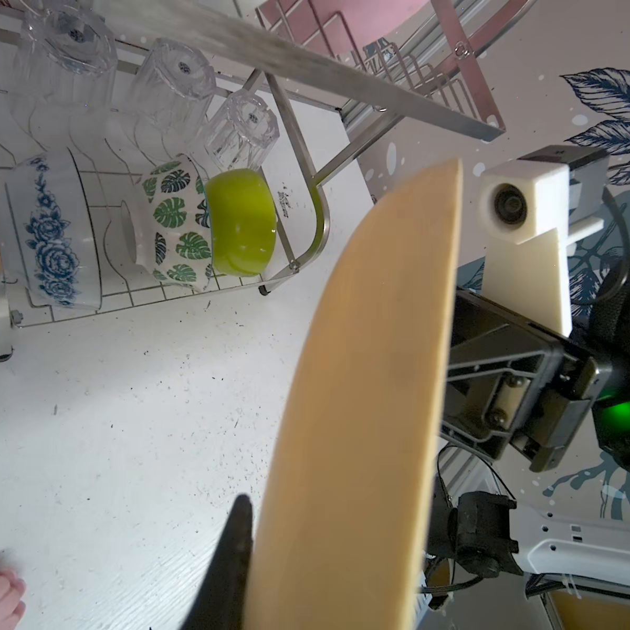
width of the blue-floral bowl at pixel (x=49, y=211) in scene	5 cm
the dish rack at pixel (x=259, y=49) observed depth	11 cm
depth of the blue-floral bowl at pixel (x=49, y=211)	22 cm
